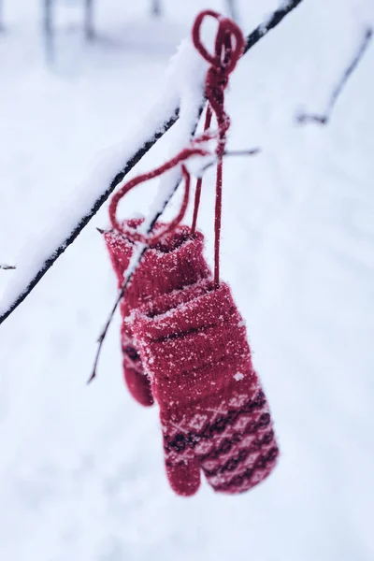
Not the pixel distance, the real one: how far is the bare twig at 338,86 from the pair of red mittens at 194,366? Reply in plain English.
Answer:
About 34.2 cm.
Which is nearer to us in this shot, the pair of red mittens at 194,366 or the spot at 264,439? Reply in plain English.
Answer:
the pair of red mittens at 194,366
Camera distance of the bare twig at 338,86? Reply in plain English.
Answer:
Approximately 68.4 cm.
